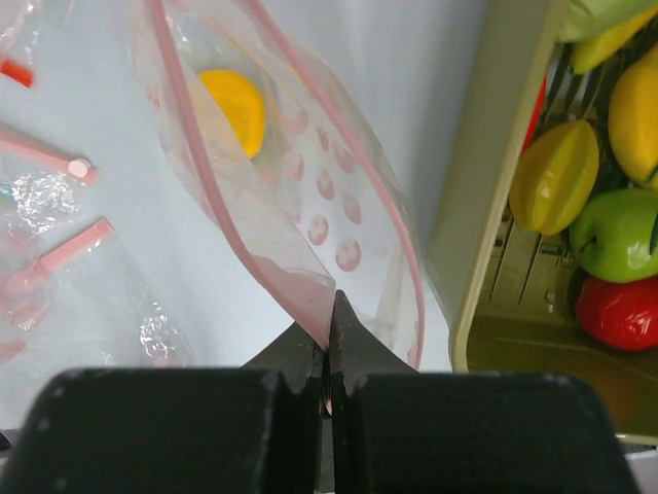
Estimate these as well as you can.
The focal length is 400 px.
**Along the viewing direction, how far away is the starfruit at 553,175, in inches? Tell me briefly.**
About 12.6 inches from the camera.

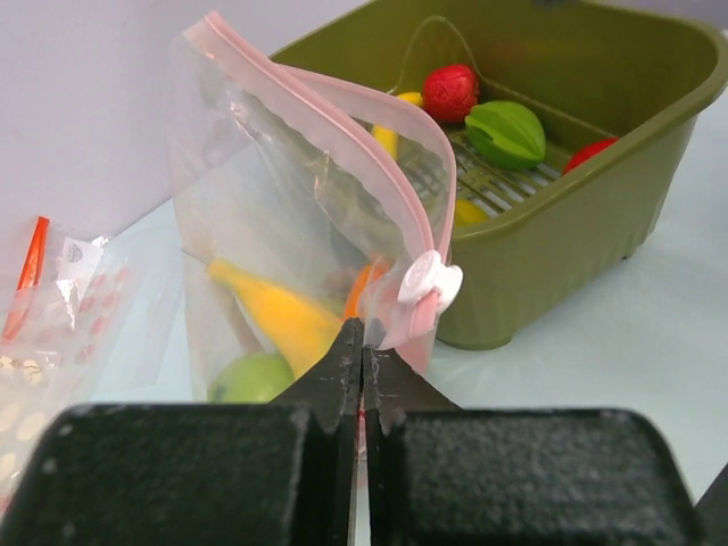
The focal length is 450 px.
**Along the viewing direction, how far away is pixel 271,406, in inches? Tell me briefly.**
About 1.4 inches from the camera.

